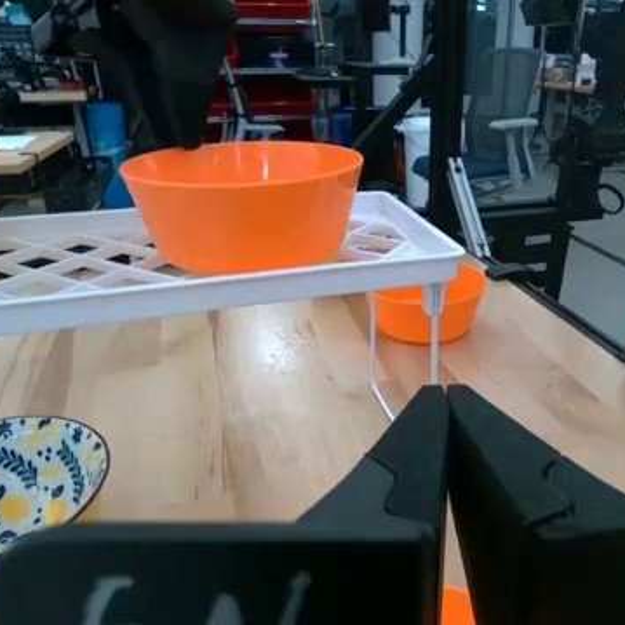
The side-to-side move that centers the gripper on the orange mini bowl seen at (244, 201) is three inches left.
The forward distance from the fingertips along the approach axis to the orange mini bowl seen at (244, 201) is six inches.
